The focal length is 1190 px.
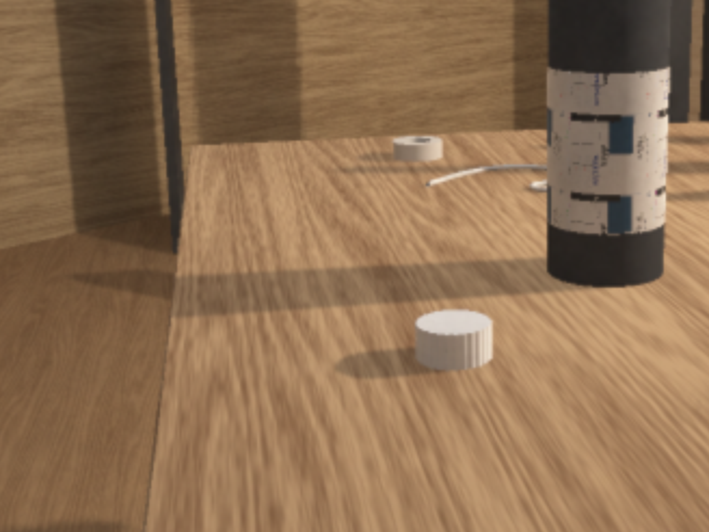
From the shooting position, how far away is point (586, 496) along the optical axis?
548mm

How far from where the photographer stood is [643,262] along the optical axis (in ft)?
2.78

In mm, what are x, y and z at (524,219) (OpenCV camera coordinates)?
(150, -41, 1050)

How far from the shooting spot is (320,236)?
1018 mm

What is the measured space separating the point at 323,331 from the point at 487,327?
0.404 feet

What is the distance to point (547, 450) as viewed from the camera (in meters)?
0.60

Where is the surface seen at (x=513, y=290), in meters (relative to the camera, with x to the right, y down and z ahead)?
(0.114, 0.018, 0.851)

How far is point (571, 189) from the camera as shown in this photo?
84.1cm

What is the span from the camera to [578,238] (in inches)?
33.37

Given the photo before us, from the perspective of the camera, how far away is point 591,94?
813mm

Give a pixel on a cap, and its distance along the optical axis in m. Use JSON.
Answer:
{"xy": [452, 340], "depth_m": 0.703}

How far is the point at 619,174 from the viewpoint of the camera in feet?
2.71
